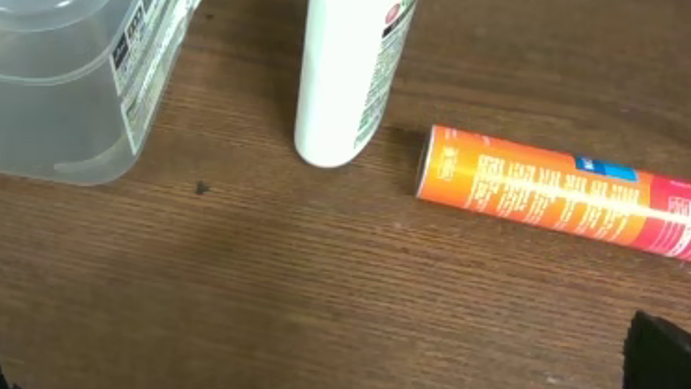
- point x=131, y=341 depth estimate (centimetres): 19.3
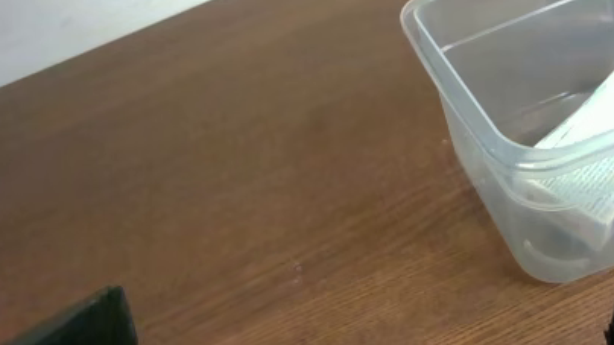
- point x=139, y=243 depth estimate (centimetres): 33.8
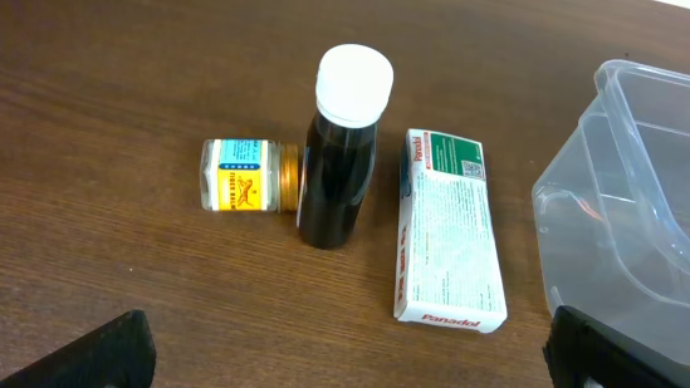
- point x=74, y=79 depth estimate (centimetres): 28.3
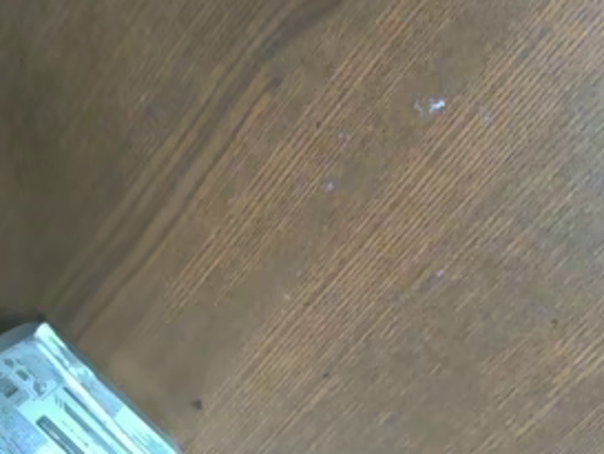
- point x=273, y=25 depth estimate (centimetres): 30.4
